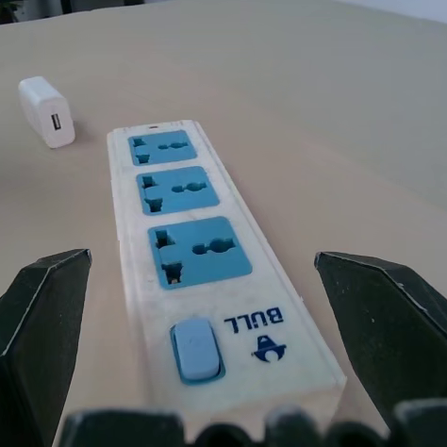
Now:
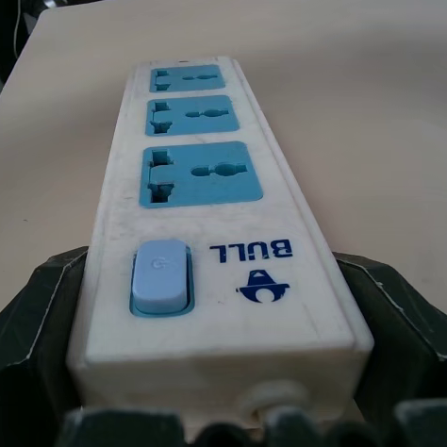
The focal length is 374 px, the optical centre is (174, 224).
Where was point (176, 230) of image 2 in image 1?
moved
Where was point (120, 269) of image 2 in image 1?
moved
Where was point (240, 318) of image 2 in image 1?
moved
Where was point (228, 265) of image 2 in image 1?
moved
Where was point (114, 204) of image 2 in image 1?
moved
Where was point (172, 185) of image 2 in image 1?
moved
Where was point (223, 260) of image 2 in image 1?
moved
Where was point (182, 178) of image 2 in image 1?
moved
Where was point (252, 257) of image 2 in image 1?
moved
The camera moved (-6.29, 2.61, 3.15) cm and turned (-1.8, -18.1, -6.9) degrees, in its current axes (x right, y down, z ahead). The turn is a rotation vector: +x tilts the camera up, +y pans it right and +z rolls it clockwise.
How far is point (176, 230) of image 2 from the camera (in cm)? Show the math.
Same point in image 1: it moved, so can't triangulate
Depth by eye: about 8.8 cm
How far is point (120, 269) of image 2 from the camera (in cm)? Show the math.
Same point in image 1: it moved, so can't triangulate
Depth by eye: about 8.0 cm
